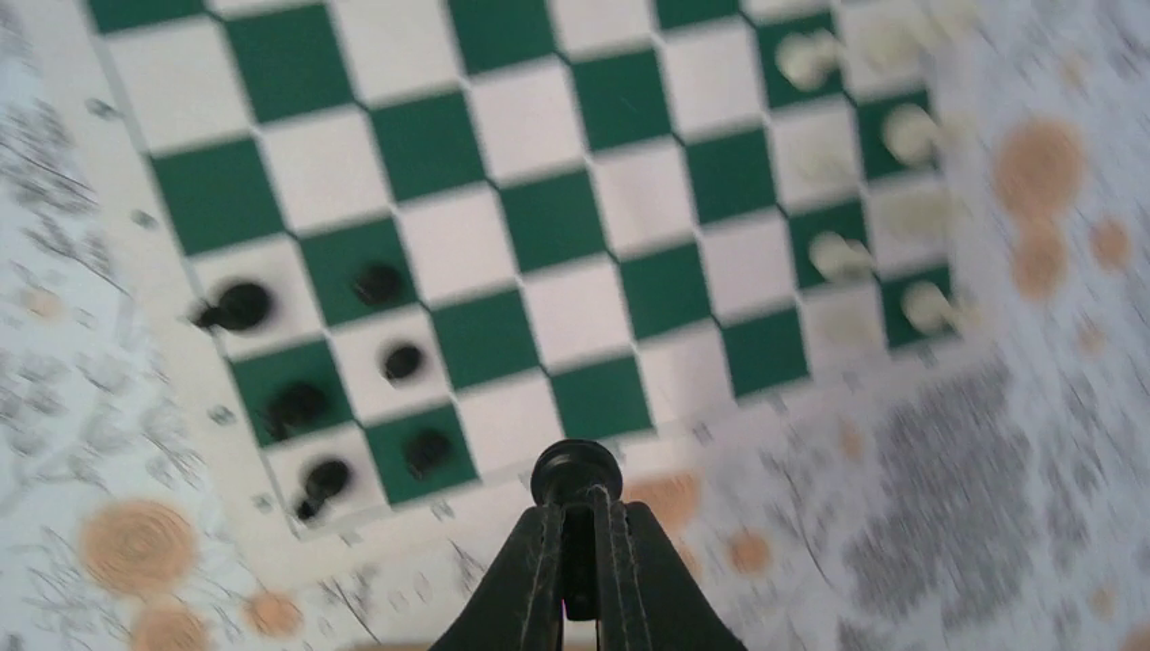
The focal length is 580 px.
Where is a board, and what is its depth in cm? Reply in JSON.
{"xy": [544, 155], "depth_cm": 21.8}
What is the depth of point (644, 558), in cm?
7.2
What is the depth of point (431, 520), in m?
0.235
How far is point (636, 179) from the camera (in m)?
0.225
